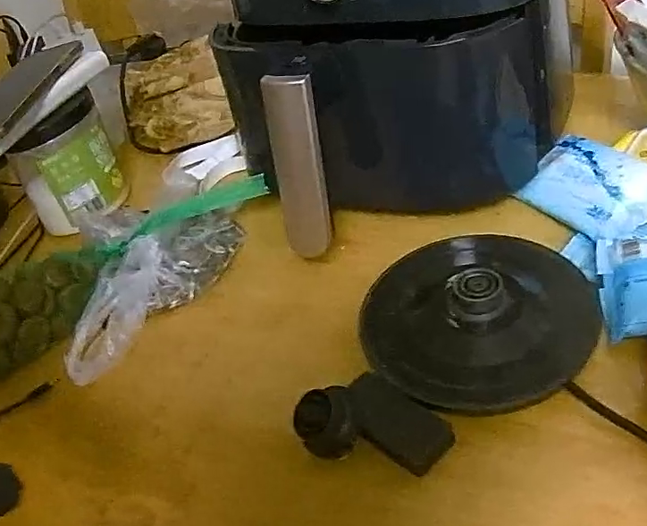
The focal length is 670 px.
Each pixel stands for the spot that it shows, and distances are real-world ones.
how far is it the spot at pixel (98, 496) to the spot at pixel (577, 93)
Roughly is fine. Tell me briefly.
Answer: approx 22 inches
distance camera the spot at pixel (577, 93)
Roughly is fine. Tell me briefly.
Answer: Roughly 25 inches.
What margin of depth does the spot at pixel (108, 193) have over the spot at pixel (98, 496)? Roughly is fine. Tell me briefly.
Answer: Close to 10 inches.
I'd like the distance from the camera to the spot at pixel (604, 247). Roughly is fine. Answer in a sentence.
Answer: It's about 16 inches away.
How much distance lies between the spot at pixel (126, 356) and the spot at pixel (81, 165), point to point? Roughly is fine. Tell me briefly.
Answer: Around 9 inches, point to point.
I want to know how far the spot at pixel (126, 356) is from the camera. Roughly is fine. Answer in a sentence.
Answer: I'd estimate 19 inches.
